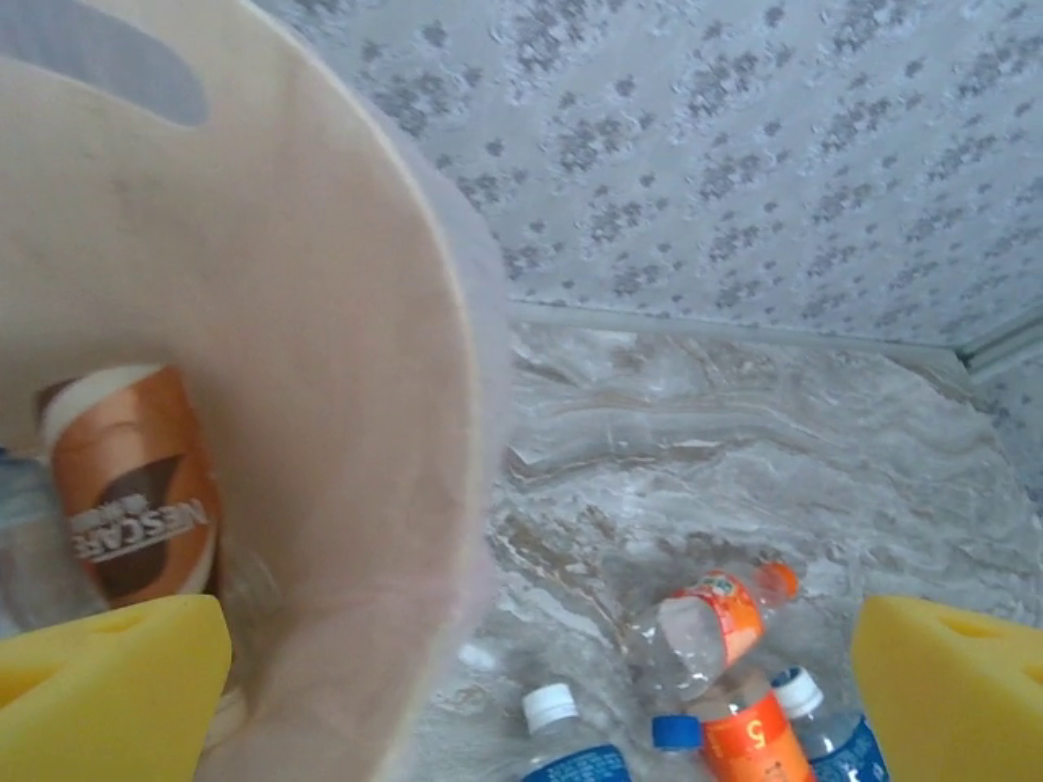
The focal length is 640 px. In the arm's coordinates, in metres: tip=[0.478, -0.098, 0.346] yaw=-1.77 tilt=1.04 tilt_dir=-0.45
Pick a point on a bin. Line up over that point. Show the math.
Bin: pixel (215, 212)
Going straight down, the gripper lands at: (312, 734)
Offset right in the picture: about -0.080 m
Offset up in the picture: about 0.147 m
Picture right, in the arm's axes = (cos(yaw), sin(yaw)) = (cos(-1.77), sin(-1.77)) = (-0.198, -0.980)
Picture up, in the arm's axes = (-sin(yaw), cos(yaw)) = (0.980, -0.198)
Move = offset right * picture right + offset up * picture up = -0.080 * (-0.198, -0.980) + 0.147 * (0.980, -0.198) = (0.160, 0.049) m
New position = tip + move = (0.478, -0.098) + (0.160, 0.049) = (0.638, -0.049) m
Distance to move = sqrt(0.160^2 + 0.049^2) = 0.167 m
Lined up before the move (within 0.02 m)? 0.167 >= 0.02, so no
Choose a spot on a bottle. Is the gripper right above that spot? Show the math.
Bottle: pixel (682, 642)
Going straight down, the gripper lands at: (312, 734)
Offset right in the picture: about 0.211 m
Offset up in the picture: about 0.055 m
Picture right, in the arm's axes = (cos(yaw), sin(yaw)) = (cos(-1.77), sin(-1.77)) = (-0.198, -0.980)
Picture up, in the arm's axes = (-sin(yaw), cos(yaw)) = (0.980, -0.198)
Move = offset right * picture right + offset up * picture up = 0.211 * (-0.198, -0.980) + 0.055 * (0.980, -0.198) = (0.012, -0.218) m
New position = tip + move = (0.478, -0.098) + (0.012, -0.218) = (0.490, -0.316) m
Distance to move = sqrt(0.012^2 + (-0.218)^2) = 0.218 m
Lined up (within 0.02 m)? 0.218 >= 0.02, so no
